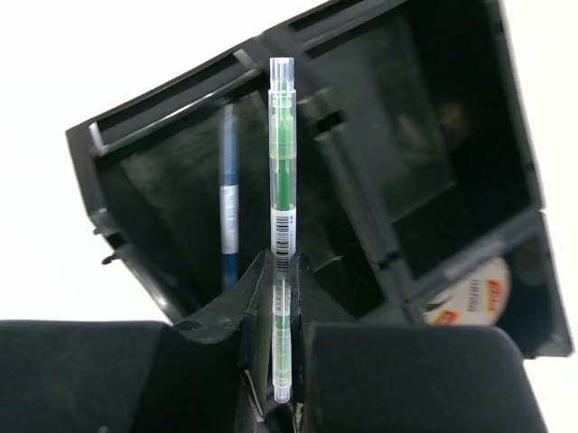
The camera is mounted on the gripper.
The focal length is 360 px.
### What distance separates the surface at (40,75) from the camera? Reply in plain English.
Estimated at 203mm.

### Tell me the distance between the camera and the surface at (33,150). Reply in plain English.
It's roughly 210mm from the lens.

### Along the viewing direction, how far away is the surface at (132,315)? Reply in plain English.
Close to 252mm.

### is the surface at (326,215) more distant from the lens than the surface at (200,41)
Yes.

